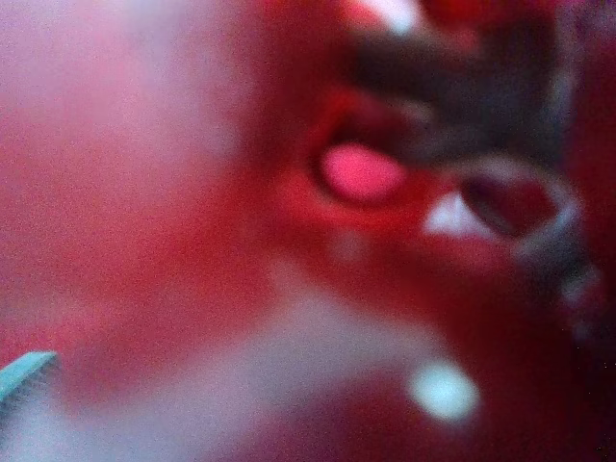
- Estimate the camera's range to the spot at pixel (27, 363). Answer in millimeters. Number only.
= 103
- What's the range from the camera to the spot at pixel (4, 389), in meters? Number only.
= 0.093
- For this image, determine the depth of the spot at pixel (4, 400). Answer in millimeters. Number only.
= 91
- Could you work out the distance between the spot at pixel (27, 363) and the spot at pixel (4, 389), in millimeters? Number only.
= 10
